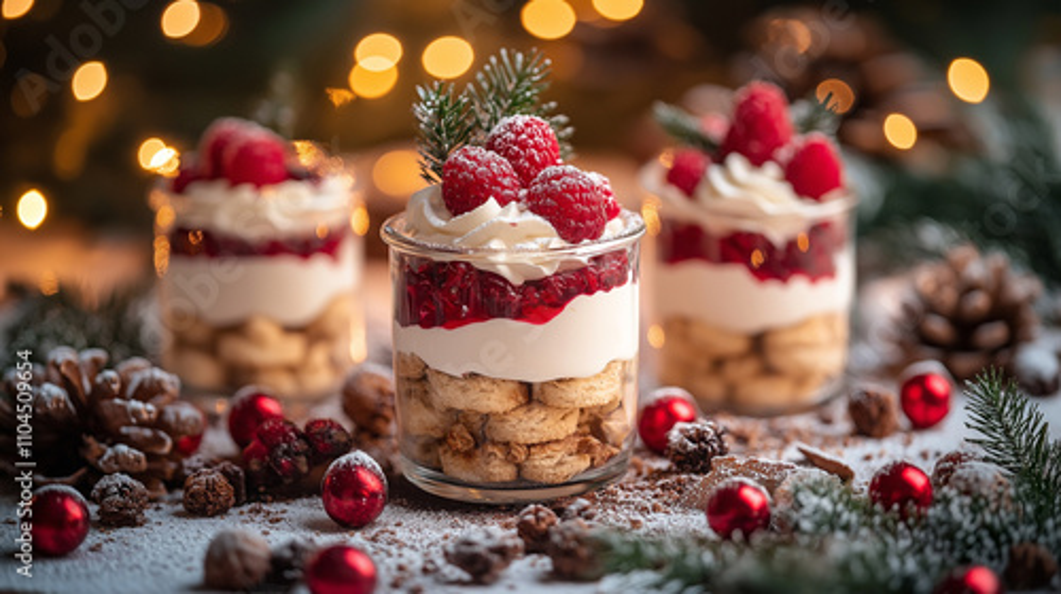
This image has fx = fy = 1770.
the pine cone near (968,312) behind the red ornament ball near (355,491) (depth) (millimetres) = 132
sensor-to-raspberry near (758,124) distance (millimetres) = 593
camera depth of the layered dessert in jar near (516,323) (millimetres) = 492
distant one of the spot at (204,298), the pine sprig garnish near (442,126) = spot at (204,298)
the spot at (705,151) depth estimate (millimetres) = 618
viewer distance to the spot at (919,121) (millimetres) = 793
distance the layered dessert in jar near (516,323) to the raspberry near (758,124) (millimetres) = 144
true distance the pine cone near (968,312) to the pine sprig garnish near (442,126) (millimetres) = 219
